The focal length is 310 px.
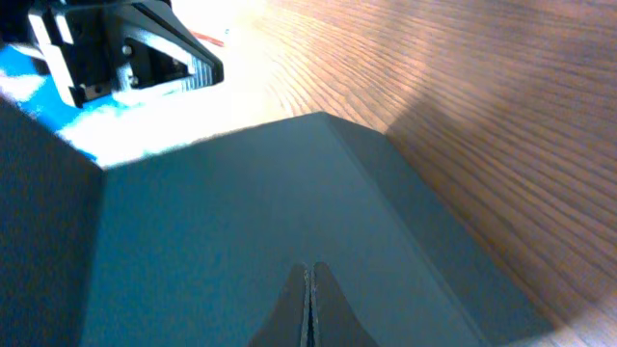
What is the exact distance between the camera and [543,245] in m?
0.190

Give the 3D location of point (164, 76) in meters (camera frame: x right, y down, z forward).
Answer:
(-0.102, -0.069, 0.225)

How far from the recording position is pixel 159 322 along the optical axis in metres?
0.139

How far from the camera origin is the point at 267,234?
17.3 cm

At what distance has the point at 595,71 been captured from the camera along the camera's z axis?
182 mm

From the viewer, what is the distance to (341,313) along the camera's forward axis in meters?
0.063

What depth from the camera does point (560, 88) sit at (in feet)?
0.638

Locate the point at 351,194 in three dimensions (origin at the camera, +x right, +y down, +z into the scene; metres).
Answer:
(0.030, 0.014, 0.205)

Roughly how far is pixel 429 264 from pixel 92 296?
17.7 cm

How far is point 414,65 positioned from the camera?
29.4 centimetres

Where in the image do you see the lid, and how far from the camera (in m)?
(222, 222), 0.178 m

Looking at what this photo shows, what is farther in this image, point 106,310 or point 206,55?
point 206,55

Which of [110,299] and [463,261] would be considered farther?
[463,261]

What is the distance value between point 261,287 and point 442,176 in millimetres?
176

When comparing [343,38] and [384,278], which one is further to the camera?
[343,38]

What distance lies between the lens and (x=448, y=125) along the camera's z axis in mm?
255

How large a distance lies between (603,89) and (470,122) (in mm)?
76

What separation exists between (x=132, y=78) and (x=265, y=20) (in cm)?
47.1
